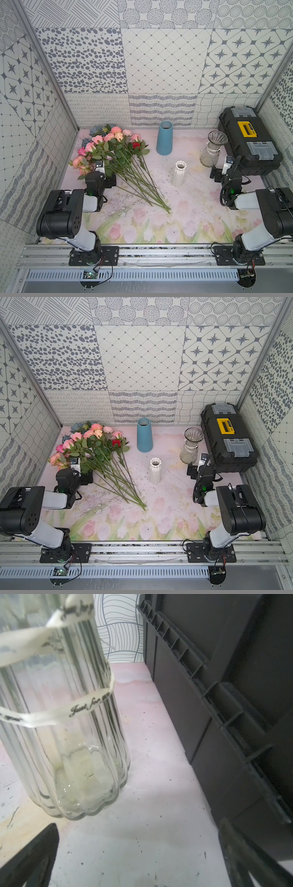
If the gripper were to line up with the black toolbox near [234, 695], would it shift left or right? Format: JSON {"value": "right"}
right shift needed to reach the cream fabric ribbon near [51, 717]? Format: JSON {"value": false}
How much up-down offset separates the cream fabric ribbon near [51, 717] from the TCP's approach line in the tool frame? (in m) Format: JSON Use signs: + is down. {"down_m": -0.059}
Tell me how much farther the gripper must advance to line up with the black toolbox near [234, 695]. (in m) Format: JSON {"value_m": 0.047}
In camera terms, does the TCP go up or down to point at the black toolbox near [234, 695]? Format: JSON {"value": "up"}
